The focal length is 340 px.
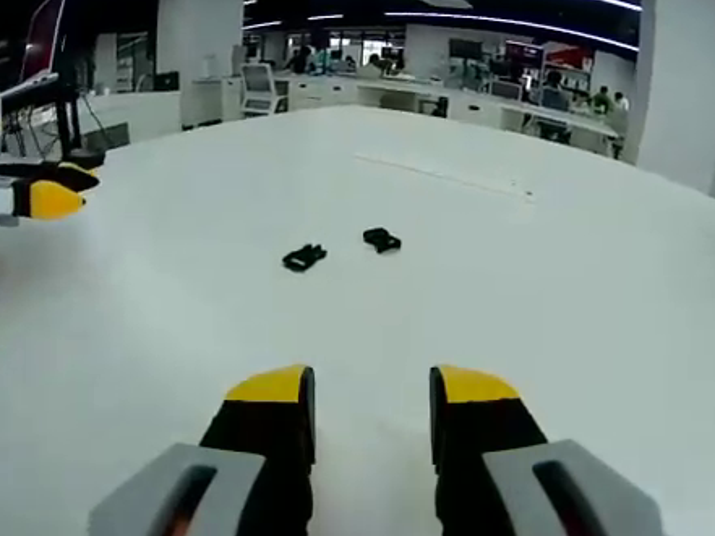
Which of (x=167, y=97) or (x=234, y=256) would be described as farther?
(x=167, y=97)

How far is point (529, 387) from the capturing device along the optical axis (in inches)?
6.12

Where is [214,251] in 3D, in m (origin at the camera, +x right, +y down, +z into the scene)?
(-0.112, -0.010, 0.251)

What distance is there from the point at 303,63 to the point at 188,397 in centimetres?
530.0

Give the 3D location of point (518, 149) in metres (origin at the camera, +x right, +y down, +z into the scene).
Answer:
(0.333, -0.239, 0.620)

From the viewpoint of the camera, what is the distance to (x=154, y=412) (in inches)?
5.13

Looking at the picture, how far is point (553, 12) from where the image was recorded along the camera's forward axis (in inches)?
121.88

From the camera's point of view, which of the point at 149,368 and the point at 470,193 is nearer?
the point at 149,368

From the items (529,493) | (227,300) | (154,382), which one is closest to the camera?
(529,493)

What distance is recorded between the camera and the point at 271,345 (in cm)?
17.9

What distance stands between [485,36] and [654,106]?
3.71 metres

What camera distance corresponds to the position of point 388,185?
386 mm

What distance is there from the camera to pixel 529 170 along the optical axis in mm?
483

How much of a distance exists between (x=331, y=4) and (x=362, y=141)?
5608 millimetres

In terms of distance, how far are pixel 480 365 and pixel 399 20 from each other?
5.87 m

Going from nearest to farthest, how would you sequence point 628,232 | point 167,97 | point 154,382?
point 154,382 → point 628,232 → point 167,97

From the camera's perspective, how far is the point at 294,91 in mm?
2922

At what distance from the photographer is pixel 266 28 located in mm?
4685

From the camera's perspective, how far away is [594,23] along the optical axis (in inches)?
111.16

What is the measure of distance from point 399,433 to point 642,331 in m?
0.19

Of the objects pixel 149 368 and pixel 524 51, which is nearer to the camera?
pixel 149 368

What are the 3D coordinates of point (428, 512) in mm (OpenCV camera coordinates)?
(25, 95, 104)

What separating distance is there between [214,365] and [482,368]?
0.14 m
